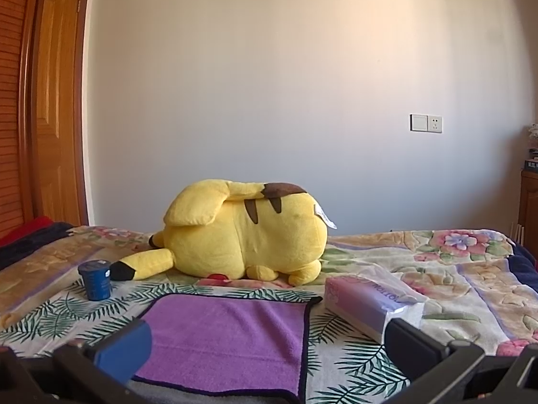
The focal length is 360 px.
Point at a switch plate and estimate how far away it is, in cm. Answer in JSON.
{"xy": [417, 120], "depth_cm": 159.0}
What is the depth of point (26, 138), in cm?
87.8
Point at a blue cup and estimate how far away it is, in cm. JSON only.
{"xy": [94, 271], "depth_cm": 60.4}
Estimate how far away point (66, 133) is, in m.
1.713
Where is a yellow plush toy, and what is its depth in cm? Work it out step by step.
Pixel: (234, 230)
Edges: (221, 274), (224, 180)
Size in pixels = sqrt((224 - 221)^2 + (274 - 180)^2) = 94 px
True size ≈ 21.6 cm
Depth = focal length * true size / size in pixels = 360 * 21.6 / 94 = 82.7 cm
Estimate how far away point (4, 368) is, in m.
0.068
